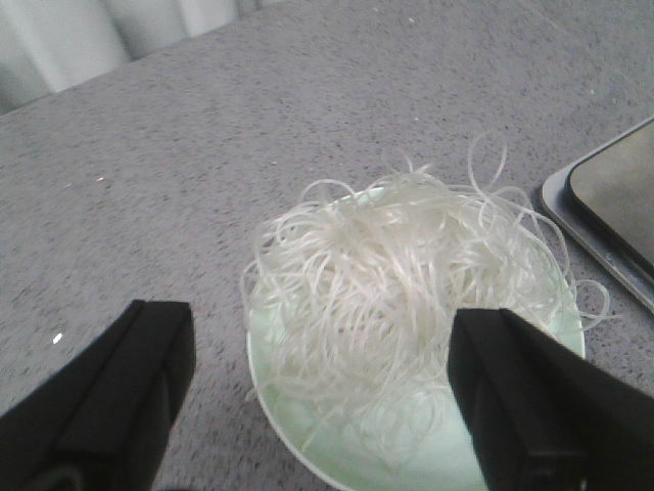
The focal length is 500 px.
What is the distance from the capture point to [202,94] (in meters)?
0.43

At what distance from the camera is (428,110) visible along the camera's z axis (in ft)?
1.31

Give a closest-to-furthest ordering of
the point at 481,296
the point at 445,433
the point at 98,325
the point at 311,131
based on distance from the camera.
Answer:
the point at 481,296
the point at 445,433
the point at 98,325
the point at 311,131

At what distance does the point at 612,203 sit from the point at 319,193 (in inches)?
7.30

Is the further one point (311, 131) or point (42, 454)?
point (311, 131)

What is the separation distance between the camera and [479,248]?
23.5 cm

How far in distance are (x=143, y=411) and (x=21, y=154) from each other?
0.41 m

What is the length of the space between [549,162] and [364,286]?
20.7cm

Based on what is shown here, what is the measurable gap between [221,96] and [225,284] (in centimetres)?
18.0

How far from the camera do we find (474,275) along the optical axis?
8.83 inches

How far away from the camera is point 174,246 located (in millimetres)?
351

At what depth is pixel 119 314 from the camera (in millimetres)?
326

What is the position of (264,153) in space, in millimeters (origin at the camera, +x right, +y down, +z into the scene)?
(-50, -54, 390)

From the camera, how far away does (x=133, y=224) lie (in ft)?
1.19

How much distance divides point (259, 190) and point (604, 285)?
0.773ft

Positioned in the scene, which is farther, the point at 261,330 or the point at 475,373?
the point at 261,330

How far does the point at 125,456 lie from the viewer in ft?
0.23

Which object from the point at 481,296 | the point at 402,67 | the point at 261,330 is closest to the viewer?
the point at 481,296

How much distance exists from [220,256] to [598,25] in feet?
1.24

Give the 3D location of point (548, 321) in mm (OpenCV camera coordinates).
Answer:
(108, 48, 246)

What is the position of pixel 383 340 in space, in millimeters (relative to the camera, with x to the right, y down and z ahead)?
(25, 52, 224)

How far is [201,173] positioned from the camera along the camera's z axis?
385mm

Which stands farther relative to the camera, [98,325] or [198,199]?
[198,199]
